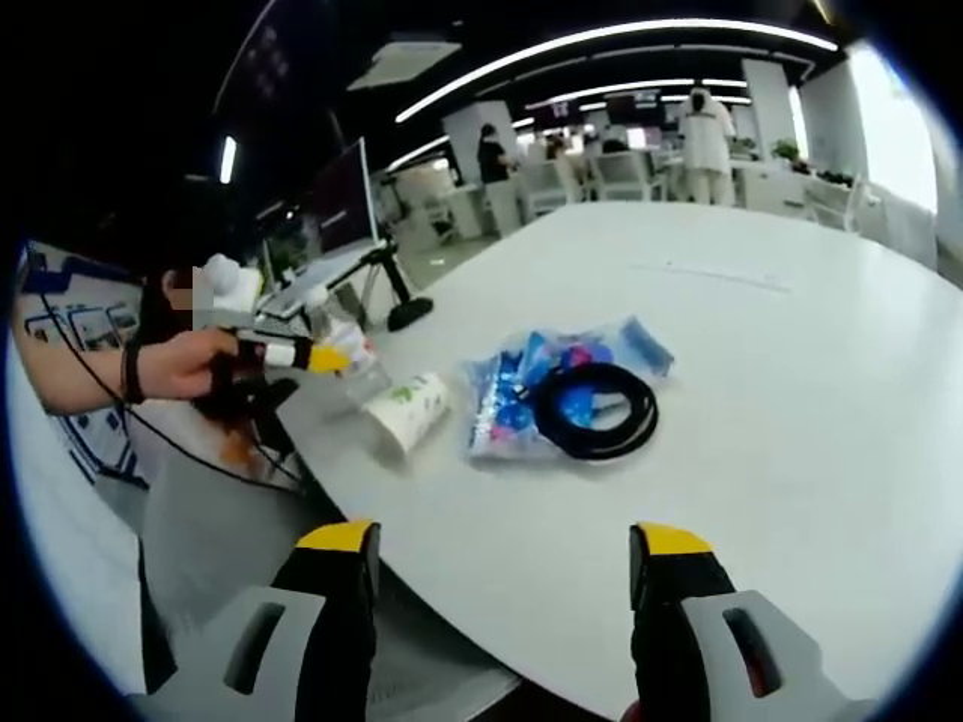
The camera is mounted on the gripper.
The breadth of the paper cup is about 5 cm.
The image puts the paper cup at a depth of 30 cm.
